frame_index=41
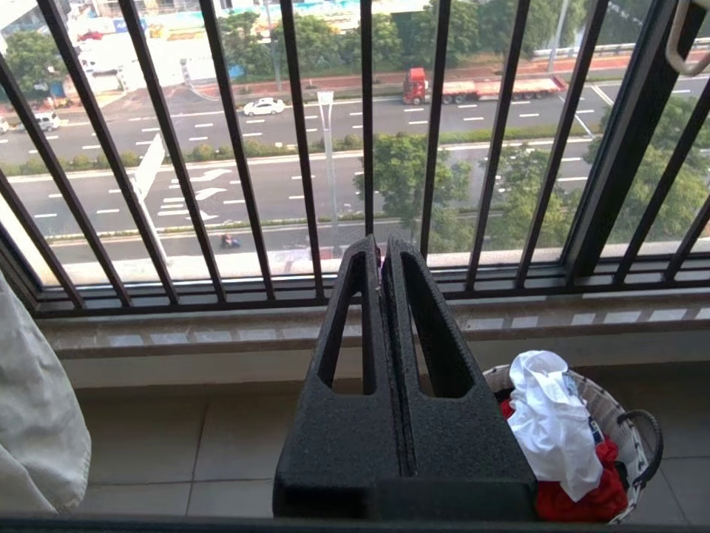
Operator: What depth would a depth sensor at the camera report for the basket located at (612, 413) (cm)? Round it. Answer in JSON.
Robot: {"estimate_cm": 100}
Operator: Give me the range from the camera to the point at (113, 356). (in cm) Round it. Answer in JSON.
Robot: {"estimate_cm": 128}
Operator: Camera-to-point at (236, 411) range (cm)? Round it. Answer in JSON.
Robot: {"estimate_cm": 139}
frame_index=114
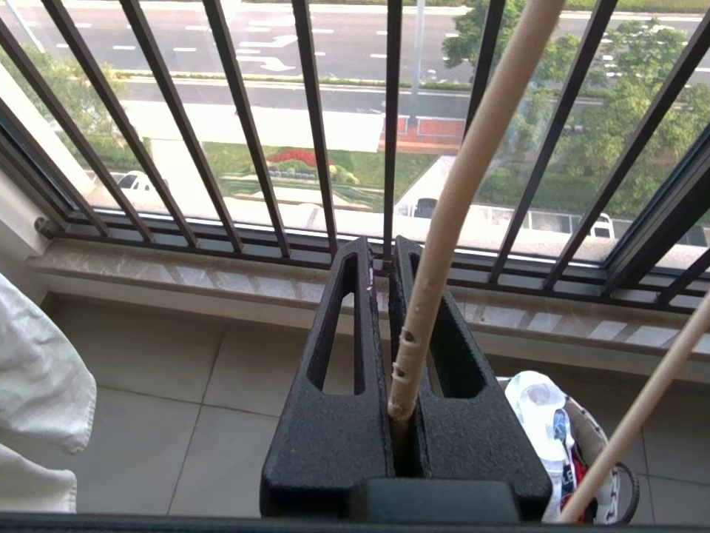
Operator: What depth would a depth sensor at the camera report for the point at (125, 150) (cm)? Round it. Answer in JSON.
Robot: {"estimate_cm": 102}
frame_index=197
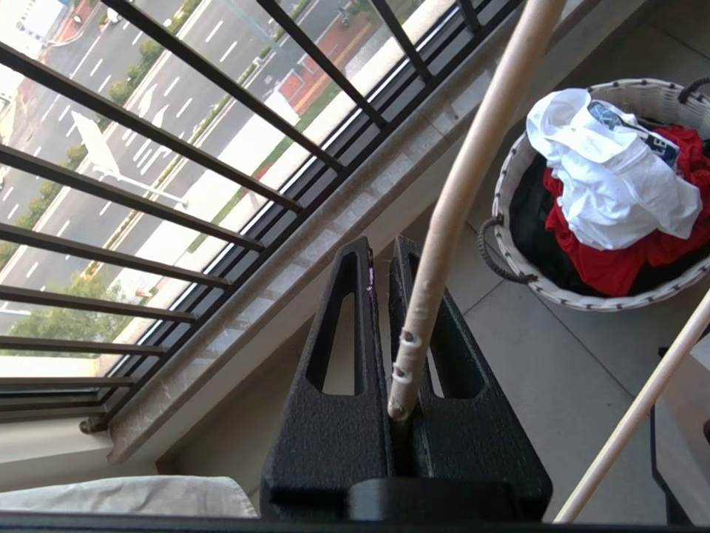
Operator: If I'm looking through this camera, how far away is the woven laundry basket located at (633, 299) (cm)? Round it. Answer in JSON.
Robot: {"estimate_cm": 77}
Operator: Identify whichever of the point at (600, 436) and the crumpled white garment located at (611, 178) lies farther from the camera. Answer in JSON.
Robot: {"estimate": "point at (600, 436)"}
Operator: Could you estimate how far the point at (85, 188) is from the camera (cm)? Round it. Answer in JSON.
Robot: {"estimate_cm": 75}
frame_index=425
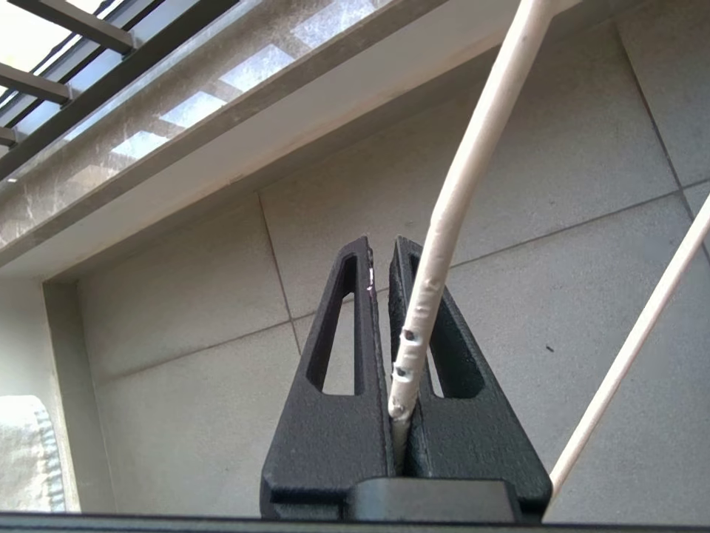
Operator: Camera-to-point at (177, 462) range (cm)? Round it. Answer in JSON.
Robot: {"estimate_cm": 100}
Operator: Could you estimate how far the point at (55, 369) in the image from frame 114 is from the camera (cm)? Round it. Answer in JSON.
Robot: {"estimate_cm": 84}
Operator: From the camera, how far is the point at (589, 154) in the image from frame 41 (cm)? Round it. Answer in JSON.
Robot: {"estimate_cm": 104}
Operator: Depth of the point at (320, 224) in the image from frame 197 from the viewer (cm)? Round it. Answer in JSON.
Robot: {"estimate_cm": 111}
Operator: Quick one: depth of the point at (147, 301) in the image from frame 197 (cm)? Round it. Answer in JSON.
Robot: {"estimate_cm": 108}
